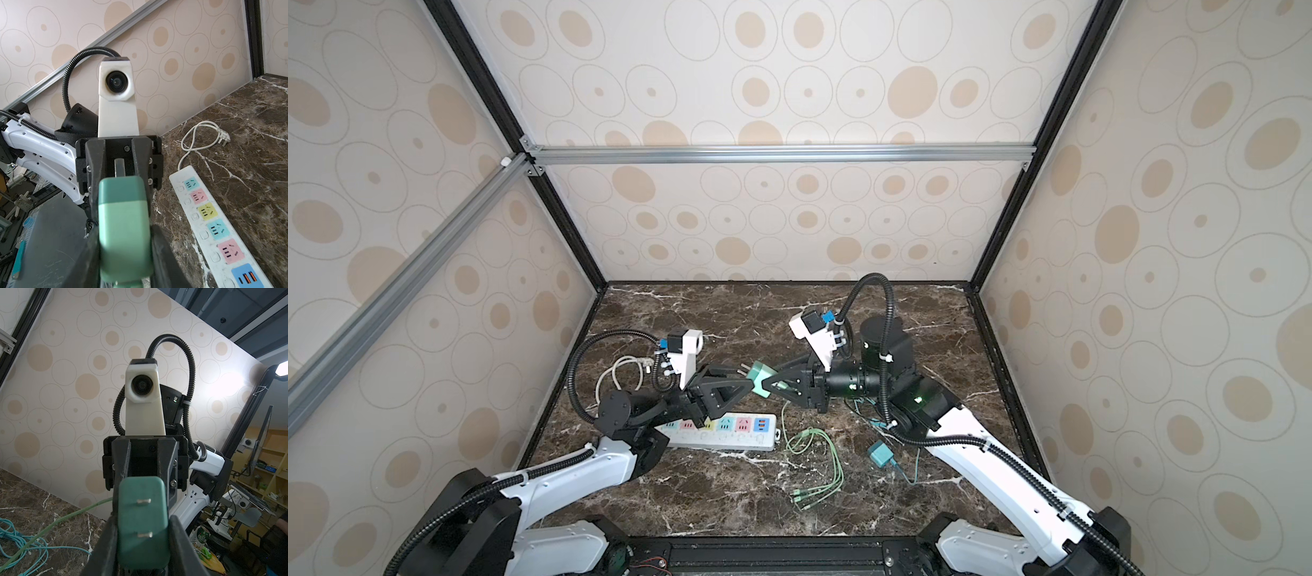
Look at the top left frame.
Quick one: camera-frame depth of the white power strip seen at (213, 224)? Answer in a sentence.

I'd estimate 14.0 inches.

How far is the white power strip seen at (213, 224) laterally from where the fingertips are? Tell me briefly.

Probably 7.5 inches right.

